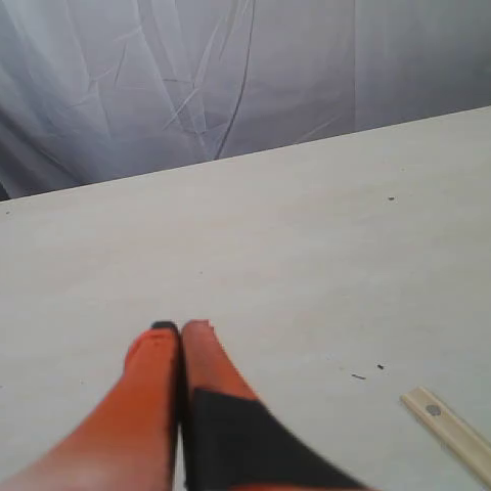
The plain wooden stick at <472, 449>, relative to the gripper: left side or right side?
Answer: Right, judging by the image.
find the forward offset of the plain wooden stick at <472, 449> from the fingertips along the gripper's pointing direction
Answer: 4.7 in or so.
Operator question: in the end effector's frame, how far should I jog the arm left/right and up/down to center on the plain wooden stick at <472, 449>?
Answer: The gripper should go 6.4 in right and 5.7 in down.
